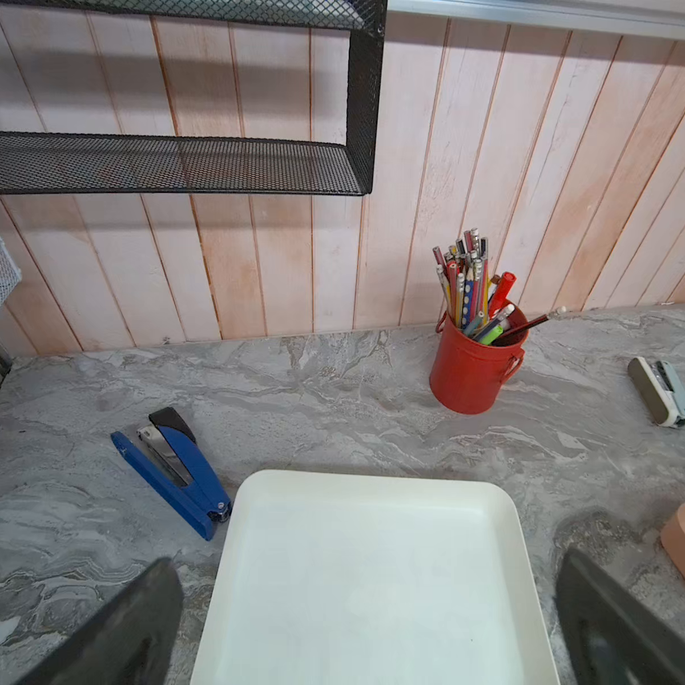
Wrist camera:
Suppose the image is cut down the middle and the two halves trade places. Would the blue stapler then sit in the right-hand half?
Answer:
yes
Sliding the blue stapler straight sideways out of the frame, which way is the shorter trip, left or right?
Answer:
left
